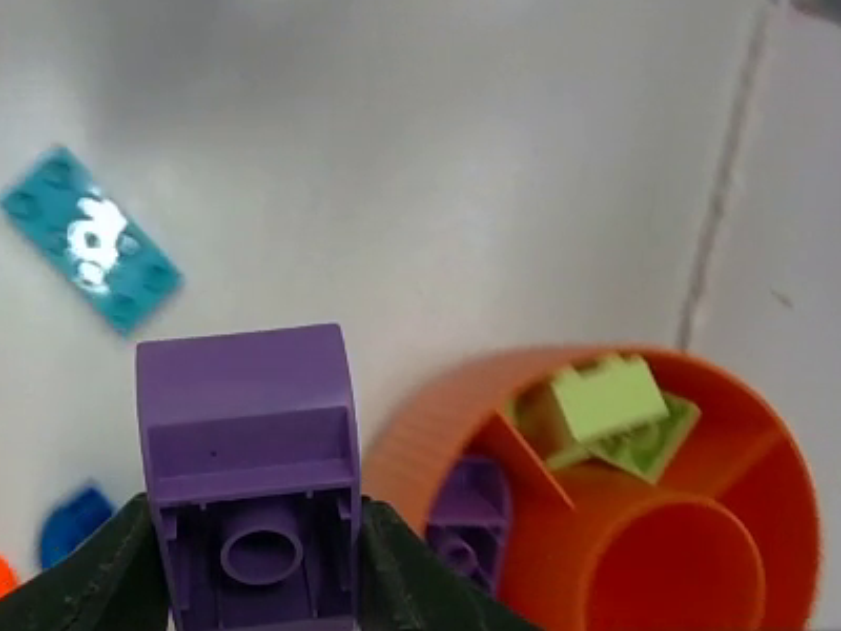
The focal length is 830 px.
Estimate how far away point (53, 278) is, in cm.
30.9
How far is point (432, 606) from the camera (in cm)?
9.3
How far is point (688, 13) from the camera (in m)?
0.349
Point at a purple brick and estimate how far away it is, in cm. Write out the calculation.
Pixel: (249, 446)
Edges: (149, 498), (358, 476)
Apparent span = √((358 - 149)² + (498 - 476)²) = 210 px
Physical span ≈ 3.2 cm
Distance from the camera = focal length × physical span / apparent span = 830 × 3.2 / 210 = 12.6 cm
